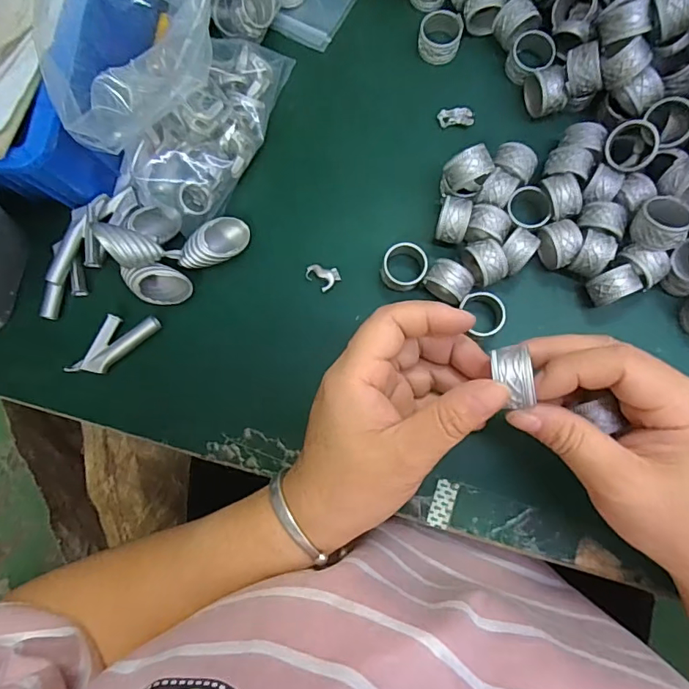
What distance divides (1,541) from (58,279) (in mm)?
1066

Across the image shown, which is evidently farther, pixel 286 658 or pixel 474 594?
pixel 474 594

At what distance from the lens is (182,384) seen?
1.035 ft

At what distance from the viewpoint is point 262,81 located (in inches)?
12.71

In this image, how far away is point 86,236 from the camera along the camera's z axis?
310mm

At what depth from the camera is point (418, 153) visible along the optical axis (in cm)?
32.6

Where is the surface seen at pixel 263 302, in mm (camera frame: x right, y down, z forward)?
(-53, -28, 314)

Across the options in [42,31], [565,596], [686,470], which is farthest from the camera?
[565,596]

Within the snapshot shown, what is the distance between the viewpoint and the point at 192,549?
0.233 m

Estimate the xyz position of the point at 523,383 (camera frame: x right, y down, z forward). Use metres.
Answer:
(0.078, 0.017, 0.209)

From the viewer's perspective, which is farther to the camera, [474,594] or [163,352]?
[163,352]

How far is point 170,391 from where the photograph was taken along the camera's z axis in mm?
315

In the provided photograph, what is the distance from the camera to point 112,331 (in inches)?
12.35

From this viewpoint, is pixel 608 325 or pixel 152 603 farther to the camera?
pixel 608 325

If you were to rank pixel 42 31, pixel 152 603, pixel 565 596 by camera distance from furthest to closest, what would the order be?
pixel 565 596, pixel 42 31, pixel 152 603

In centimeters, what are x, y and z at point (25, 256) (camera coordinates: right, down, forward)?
(-21.7, -6.0, 32.7)

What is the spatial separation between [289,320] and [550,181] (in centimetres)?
18.2

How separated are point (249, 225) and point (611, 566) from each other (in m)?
0.307

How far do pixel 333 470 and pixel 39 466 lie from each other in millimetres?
384

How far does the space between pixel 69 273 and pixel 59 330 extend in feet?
0.127

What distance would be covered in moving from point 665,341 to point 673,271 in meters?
0.044

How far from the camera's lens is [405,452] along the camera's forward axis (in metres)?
0.207

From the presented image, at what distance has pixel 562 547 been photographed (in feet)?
0.936
